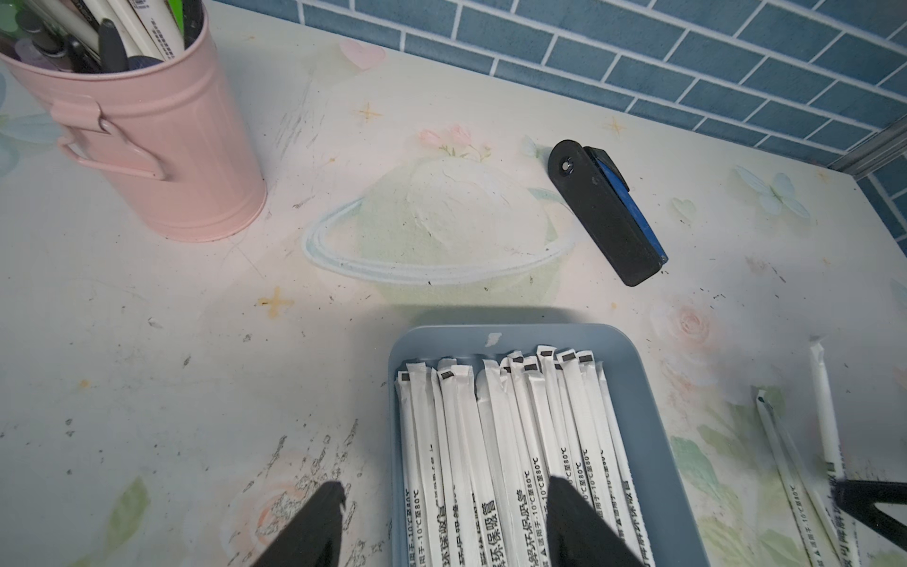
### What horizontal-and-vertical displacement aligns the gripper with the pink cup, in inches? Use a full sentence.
In the wrist camera view, aligning the jaws with the pink cup takes a move of 5.9 in left and 3.6 in up.

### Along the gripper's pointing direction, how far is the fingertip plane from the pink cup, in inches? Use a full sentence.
The remaining forward travel before the fingers are even with the pink cup is 4.8 in.

